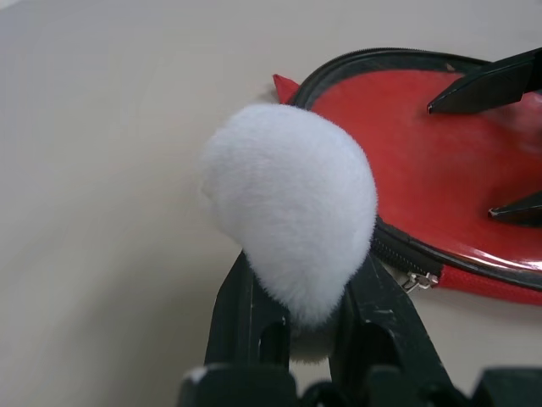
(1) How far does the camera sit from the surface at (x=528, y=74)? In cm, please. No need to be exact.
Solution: 17 cm
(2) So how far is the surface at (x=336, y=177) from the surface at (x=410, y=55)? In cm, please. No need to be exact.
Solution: 21 cm
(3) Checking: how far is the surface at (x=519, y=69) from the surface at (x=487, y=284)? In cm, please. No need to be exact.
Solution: 12 cm
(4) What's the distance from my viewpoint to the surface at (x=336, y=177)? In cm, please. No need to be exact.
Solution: 6 cm
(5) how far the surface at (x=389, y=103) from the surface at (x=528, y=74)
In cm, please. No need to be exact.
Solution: 7 cm
